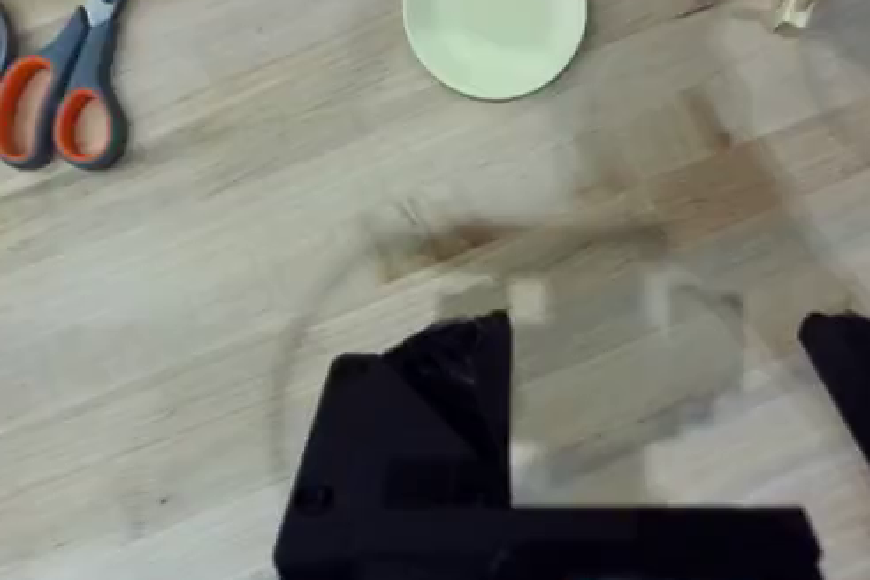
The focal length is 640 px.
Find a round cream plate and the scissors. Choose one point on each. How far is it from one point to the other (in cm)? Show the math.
Round cream plate: at (494, 7), depth ≈ 40.6 cm
Scissors: at (59, 112), depth ≈ 39.1 cm
Gap in the image plane ≈ 27.3 cm
Depth gap = 40.6 − 39.1 = 1.5 cm
Straight-line distance = √(gap in the image plane² + depth gap²) = √(27.3² + 1.5²) = 27.3 cm
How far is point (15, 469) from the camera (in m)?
0.397
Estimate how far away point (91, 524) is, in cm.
39.7
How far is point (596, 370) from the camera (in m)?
0.407
